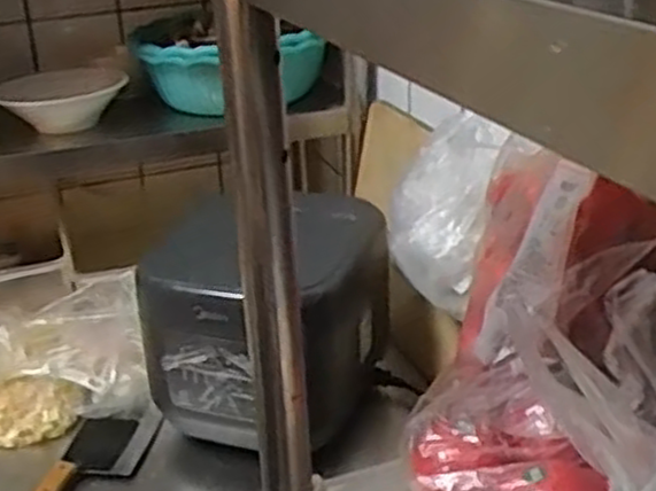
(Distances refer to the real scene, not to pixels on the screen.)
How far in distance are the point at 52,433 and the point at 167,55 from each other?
21.00 inches

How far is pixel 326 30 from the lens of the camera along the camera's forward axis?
34.0 cm

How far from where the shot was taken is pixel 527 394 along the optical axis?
0.656 m

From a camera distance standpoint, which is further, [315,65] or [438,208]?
[315,65]

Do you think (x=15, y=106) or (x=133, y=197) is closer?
(x=15, y=106)

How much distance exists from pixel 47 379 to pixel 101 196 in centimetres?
51.8

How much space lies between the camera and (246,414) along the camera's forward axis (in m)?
0.943

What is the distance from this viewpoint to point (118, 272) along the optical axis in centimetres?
119.7

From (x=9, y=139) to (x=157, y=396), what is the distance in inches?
17.68

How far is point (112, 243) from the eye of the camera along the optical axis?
149.1cm

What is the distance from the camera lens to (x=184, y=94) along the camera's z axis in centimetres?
128.0

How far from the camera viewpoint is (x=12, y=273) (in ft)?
3.754

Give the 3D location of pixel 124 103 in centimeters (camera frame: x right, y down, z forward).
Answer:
(-31.4, -21.9, 133.3)

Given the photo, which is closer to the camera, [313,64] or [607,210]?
[607,210]

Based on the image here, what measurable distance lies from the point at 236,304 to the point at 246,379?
0.085 metres

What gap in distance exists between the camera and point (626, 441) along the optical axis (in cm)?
46.6

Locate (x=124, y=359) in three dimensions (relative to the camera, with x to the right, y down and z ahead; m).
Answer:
(-0.260, 0.146, 1.104)

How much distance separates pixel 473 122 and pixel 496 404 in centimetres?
37.0

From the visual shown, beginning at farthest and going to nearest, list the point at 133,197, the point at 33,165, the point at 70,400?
1. the point at 133,197
2. the point at 33,165
3. the point at 70,400

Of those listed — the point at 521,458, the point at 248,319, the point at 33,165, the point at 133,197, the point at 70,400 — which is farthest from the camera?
the point at 133,197

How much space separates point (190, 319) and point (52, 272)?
14.04 inches

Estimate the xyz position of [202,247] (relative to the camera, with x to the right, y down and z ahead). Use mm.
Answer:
(-158, 2, 1094)

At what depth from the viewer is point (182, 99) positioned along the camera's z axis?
1.290m
